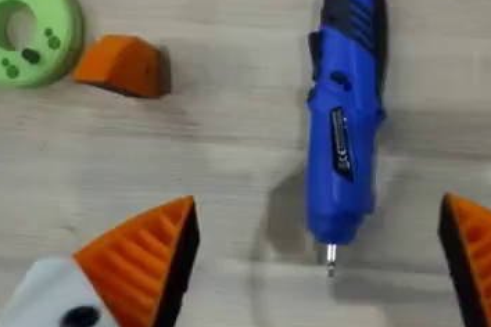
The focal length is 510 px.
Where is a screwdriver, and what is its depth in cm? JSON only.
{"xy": [343, 107], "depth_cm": 34.4}
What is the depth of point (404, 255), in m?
0.39
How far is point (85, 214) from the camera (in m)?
0.40
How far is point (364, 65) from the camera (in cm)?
34.6
